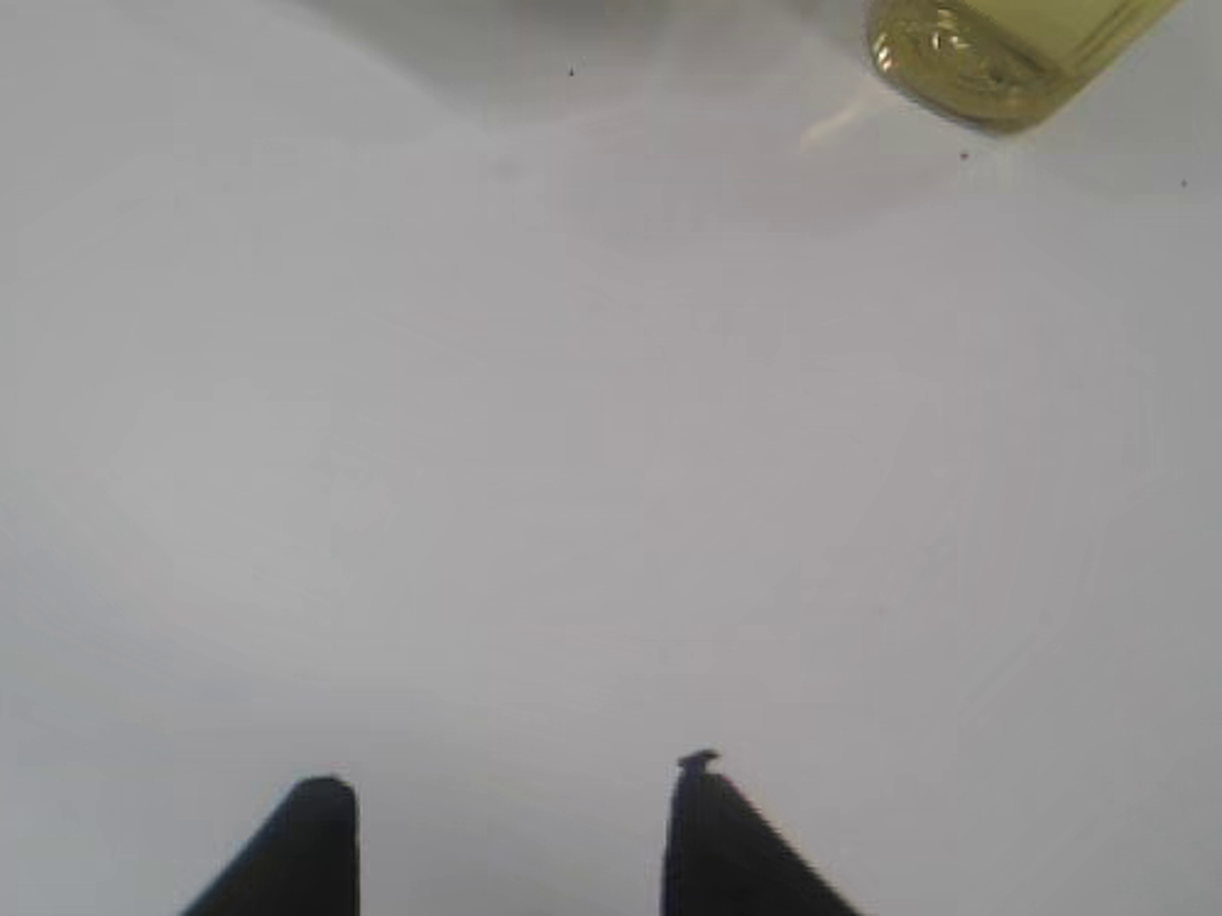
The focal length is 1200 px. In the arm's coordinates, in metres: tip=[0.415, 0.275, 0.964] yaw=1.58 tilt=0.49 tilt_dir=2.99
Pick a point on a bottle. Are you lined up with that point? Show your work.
Bottle: pixel (995, 60)
Where the gripper would land: (437, 752)
Error right in the picture ≈ 0.149 m
Error up in the picture ≈ 0.189 m
Picture right, in the arm's axes = (cos(yaw), sin(yaw)) = (cos(1.58), sin(1.58)) = (-0.009, 1.000)
Picture up, in the arm's axes = (-sin(yaw), cos(yaw)) = (-1.000, -0.009)
Move = error right × picture right + error up × picture up = 0.149 × (-0.009, 1.000) + 0.189 × (-1.000, -0.009) = (-0.190, 0.147) m
Goal = tip + move = (0.415, 0.275) + (-0.190, 0.147) = (0.225, 0.422) m
Distance to move = √((-0.190)² + 0.147²) = 0.240 m
Lined up (within 0.02 m)? 0.240 ≥ 0.02, so no
